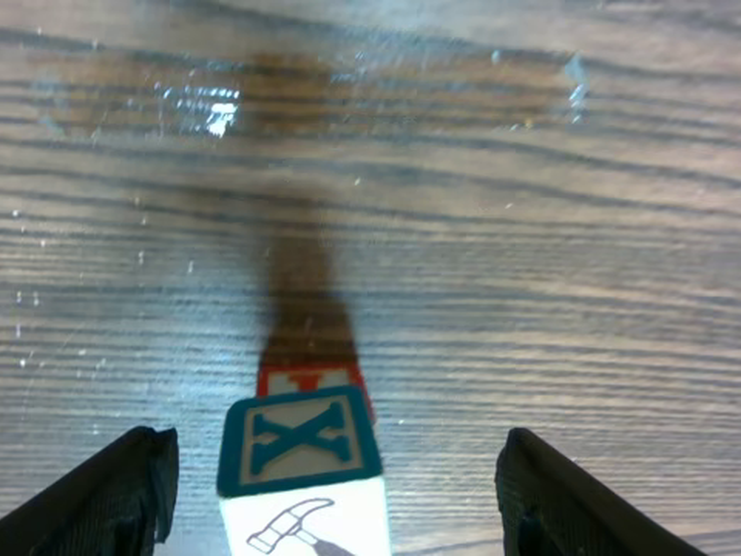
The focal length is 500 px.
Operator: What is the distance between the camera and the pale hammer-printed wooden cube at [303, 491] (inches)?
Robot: around 3.5 in
